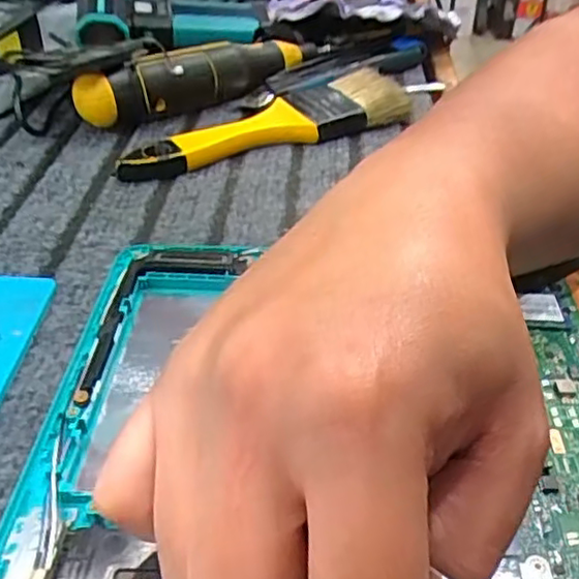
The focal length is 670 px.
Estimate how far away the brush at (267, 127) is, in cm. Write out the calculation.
Edges: (116, 164), (404, 90)
True span across the line of sight ≈ 18.3 cm
Apparent span = √((404 − 116)² + (164 − 90)²) = 297 px
Distance = focal length × true span ÷ apparent span = 670 × 18.3 ÷ 297 = 41.3 cm
